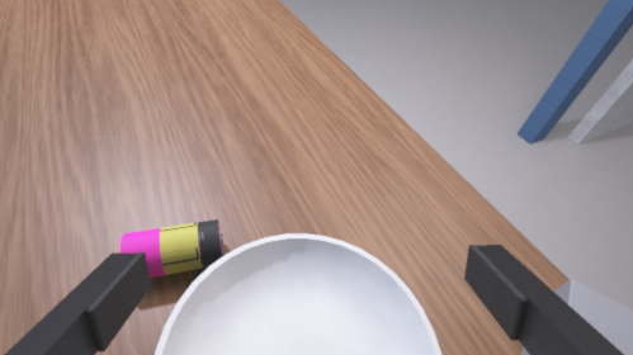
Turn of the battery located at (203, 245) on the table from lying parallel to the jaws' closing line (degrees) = 14 degrees
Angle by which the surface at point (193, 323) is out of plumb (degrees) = 42 degrees
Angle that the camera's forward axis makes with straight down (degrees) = 44 degrees
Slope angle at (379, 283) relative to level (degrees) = 52 degrees
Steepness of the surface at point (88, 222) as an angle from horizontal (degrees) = 0 degrees
